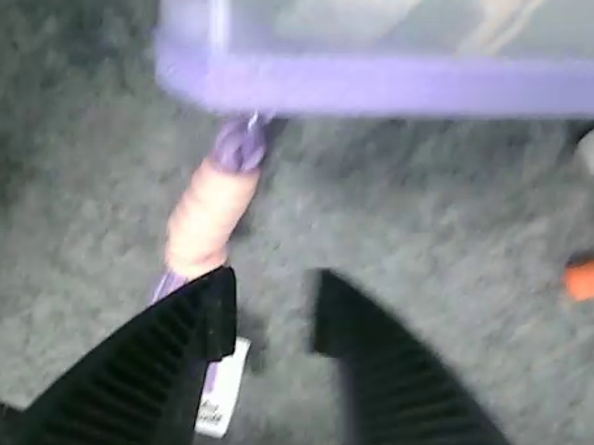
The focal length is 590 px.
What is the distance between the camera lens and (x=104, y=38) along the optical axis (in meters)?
0.143

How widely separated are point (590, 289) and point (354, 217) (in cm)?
6.9

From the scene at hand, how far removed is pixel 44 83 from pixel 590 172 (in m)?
0.147

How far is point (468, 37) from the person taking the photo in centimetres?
14.4

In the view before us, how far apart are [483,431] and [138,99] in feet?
0.367

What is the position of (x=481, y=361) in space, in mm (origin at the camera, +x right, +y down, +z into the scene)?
(58, 44, 190)

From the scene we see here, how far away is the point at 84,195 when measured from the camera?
16.2 centimetres

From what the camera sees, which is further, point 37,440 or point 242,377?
point 242,377

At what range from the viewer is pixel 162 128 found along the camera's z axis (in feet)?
0.505

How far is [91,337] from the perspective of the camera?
185 millimetres

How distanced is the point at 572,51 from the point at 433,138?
4.0 centimetres

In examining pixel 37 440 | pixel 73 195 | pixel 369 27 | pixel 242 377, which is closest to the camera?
pixel 37 440

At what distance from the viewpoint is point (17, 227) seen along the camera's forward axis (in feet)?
0.545

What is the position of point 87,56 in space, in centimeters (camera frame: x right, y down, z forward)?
(-5.3, -4.2, 14.5)

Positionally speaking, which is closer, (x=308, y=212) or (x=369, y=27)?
(x=369, y=27)

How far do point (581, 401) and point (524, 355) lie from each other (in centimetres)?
2.9

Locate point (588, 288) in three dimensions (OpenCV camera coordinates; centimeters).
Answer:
(8.2, 1.8, 16.9)

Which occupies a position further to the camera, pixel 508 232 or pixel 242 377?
pixel 242 377

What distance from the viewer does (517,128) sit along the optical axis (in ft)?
0.512

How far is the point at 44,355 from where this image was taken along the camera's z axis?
188 mm

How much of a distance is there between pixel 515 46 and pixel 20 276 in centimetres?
15.1

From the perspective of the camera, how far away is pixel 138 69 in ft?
0.482

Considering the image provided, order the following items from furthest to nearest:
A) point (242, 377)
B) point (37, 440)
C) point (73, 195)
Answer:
point (242, 377)
point (73, 195)
point (37, 440)
